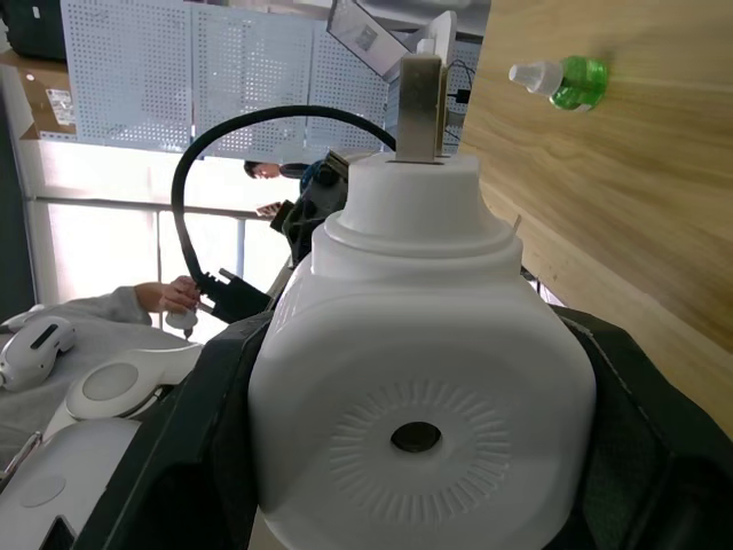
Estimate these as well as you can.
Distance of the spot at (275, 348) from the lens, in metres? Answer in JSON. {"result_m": 0.067}
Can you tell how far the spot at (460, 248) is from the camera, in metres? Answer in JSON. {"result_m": 0.070}
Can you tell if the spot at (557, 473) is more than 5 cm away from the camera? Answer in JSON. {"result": true}
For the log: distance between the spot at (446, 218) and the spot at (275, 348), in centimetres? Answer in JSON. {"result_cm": 3.3}
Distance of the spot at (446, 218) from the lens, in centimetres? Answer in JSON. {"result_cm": 7.0}
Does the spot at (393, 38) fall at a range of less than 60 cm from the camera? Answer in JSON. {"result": false}
